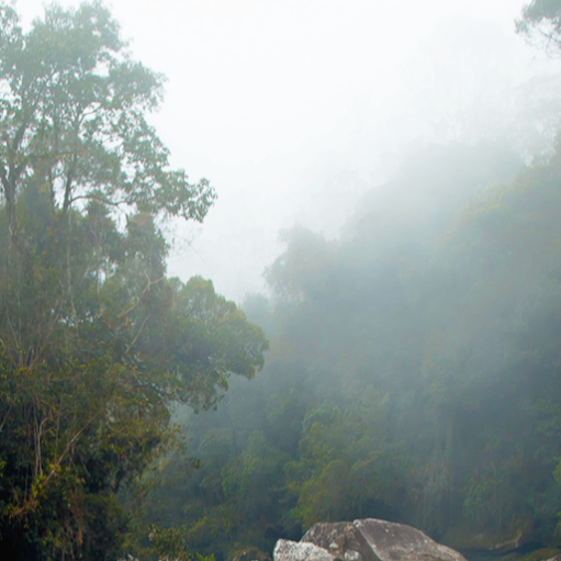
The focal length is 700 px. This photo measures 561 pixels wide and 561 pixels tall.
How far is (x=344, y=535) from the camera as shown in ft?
83.6

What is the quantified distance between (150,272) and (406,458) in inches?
625

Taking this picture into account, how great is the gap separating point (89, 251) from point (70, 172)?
2.09 metres

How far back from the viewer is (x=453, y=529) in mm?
28146

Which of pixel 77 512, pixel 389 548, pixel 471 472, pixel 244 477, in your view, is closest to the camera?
pixel 77 512

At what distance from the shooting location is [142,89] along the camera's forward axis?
20.1 m

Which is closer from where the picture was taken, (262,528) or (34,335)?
(34,335)

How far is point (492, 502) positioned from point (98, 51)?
21258mm

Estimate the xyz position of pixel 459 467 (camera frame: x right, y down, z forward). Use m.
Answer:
(7.54, 7.92, 29.50)

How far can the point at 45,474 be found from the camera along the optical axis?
1238 cm

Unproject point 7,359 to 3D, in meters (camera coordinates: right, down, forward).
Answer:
(-5.25, 1.52, 13.12)

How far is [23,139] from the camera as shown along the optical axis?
62.9 ft

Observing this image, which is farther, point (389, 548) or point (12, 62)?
point (389, 548)

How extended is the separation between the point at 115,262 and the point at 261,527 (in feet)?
60.2

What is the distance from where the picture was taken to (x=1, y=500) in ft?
39.6

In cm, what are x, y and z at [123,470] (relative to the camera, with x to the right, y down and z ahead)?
(-342, 413, 1474)

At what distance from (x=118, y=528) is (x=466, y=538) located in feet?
58.2

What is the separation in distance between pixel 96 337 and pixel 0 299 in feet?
9.45

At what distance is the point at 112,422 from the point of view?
46.4ft

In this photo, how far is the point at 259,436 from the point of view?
35876 millimetres

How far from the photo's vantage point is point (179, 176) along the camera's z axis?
65.6ft

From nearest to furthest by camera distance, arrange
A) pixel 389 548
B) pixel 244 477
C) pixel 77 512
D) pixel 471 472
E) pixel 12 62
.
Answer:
pixel 77 512 < pixel 12 62 < pixel 389 548 < pixel 471 472 < pixel 244 477

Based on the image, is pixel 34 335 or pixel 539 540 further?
pixel 539 540
